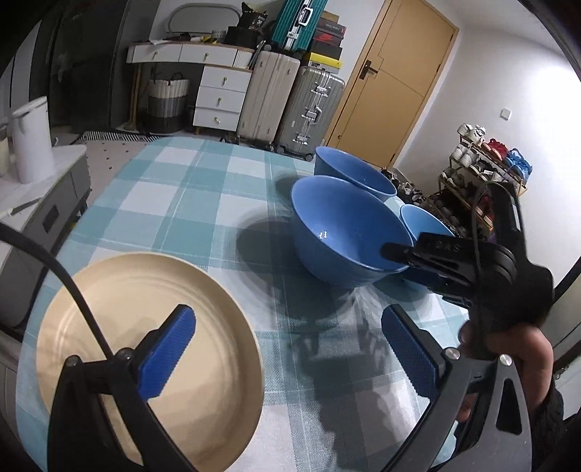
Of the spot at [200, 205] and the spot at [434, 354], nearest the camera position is the spot at [434, 354].
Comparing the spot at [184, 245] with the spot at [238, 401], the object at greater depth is the spot at [184, 245].
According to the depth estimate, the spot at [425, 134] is 1900 millimeters from the camera.
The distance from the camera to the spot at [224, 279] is 236 millimeters.
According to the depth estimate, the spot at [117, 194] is 262 millimeters from the camera.
